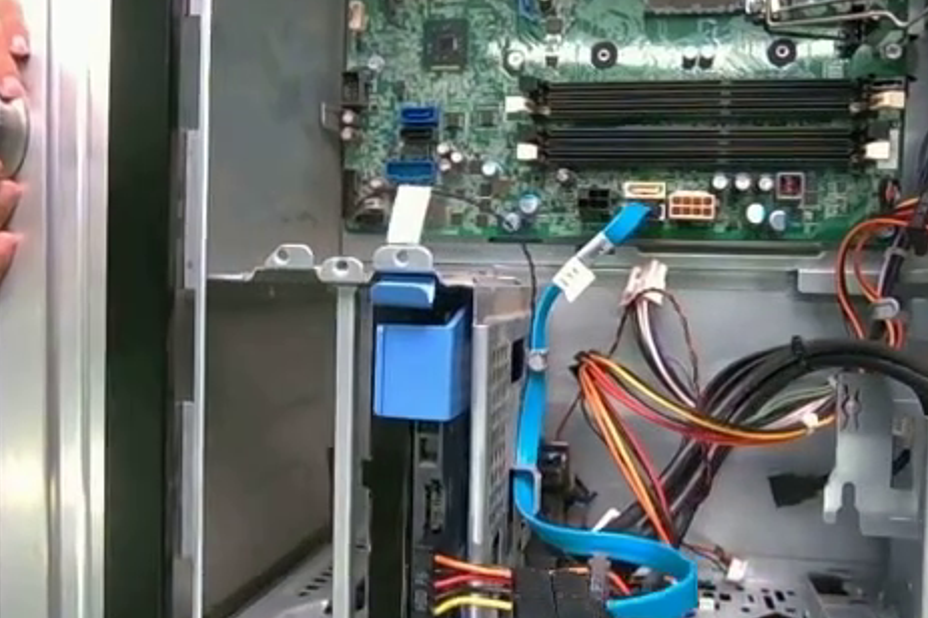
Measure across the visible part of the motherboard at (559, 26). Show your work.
Real size ≈ 23.8 cm
Edges: (349, 26), (912, 26)
Size in pixels = 912 − 349 = 563 px
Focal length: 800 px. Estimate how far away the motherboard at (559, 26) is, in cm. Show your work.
Distance = focal length × real size / size in pixels = 800 × 23.8 / 563 = 33.8 cm
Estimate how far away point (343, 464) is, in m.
0.228
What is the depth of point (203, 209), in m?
0.221
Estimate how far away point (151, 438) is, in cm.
21.9
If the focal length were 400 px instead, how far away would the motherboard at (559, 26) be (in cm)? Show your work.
Distance = focal length × real size / size in pixels = 400 × 23.8 / 563 = 16.9 cm
